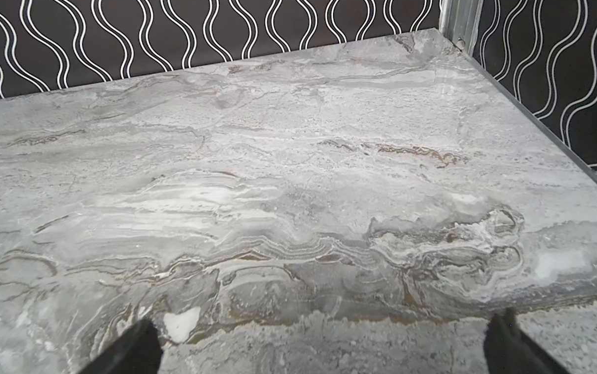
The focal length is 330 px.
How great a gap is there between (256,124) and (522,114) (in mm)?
250

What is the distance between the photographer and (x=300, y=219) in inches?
9.61

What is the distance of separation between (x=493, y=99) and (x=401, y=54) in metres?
0.125

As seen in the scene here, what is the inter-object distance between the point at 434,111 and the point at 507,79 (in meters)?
0.164

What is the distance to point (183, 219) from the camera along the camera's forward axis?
10.19 inches

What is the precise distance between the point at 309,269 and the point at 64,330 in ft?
0.480

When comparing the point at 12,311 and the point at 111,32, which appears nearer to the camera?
the point at 12,311

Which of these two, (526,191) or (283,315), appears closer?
(283,315)

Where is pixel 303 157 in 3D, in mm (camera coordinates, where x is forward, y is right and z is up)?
(286, 5, 25)

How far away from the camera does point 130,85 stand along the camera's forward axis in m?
0.410

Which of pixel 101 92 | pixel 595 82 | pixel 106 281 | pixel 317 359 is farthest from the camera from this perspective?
pixel 101 92

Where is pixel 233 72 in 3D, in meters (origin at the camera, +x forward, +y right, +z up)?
(0.400, -0.079, 0.132)

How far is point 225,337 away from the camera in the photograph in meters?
0.199

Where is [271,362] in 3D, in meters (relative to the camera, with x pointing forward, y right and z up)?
(0.187, -0.013, -0.085)

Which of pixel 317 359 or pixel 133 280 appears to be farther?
pixel 133 280

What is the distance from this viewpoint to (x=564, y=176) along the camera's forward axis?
234 mm

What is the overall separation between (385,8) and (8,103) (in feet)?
1.575

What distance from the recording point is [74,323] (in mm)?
218

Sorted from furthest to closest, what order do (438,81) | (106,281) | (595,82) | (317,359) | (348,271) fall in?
(438,81) > (595,82) > (106,281) > (348,271) > (317,359)

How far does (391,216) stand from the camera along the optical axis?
235 mm

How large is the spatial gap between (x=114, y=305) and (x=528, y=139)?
32.6 centimetres

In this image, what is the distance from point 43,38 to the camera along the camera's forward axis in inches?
16.50

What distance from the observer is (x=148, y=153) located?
31.6cm
